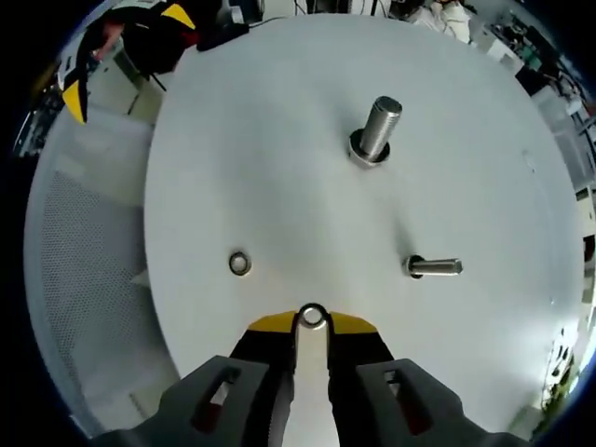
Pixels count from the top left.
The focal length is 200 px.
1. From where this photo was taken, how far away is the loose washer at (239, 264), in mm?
The depth is 144 mm.
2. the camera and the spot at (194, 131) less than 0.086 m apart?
no
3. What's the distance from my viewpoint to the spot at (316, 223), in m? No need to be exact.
Approximately 0.15 m.
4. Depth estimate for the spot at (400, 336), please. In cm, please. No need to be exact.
Estimated at 13 cm.
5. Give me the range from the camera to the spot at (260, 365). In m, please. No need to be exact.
Estimated at 0.06 m.
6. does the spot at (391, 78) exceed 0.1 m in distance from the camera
yes
